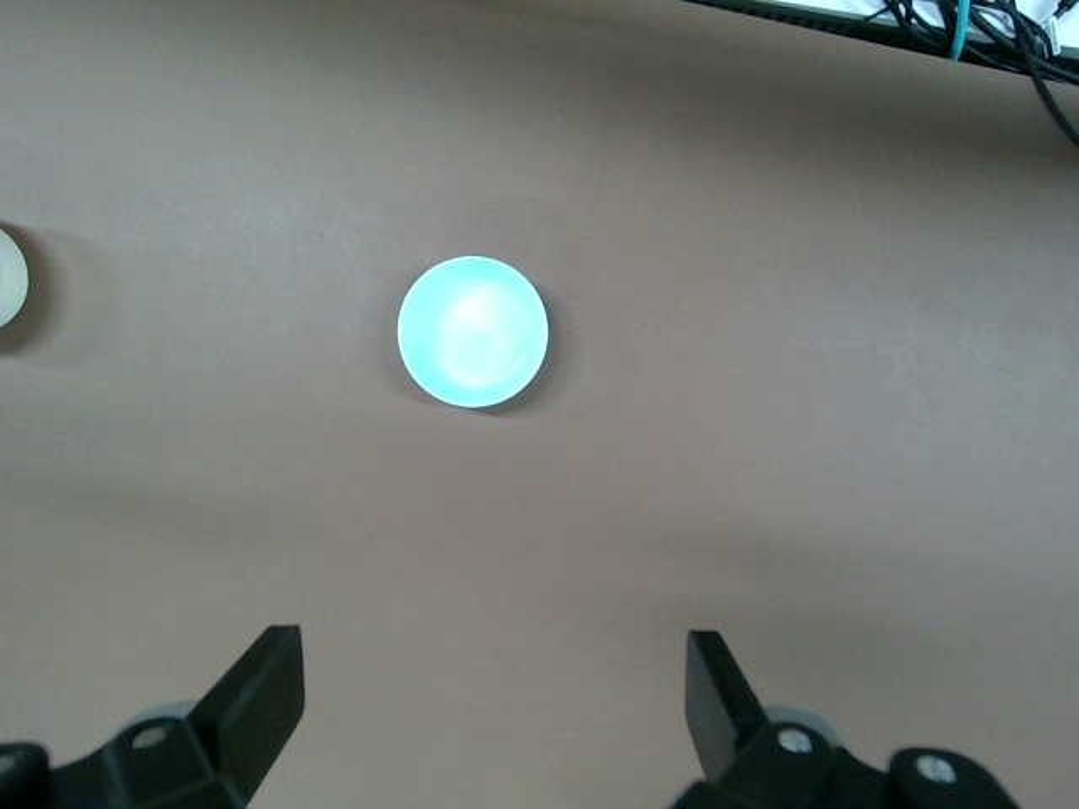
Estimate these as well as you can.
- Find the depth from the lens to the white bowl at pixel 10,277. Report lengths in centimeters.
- Roughly 53.8 centimeters.
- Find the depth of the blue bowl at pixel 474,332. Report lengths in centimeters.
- Roughly 55.8 centimeters.
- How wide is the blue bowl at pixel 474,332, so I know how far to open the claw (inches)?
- Just about 4.9 inches.
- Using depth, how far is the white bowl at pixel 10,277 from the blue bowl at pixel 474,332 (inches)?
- I get 15.3 inches.
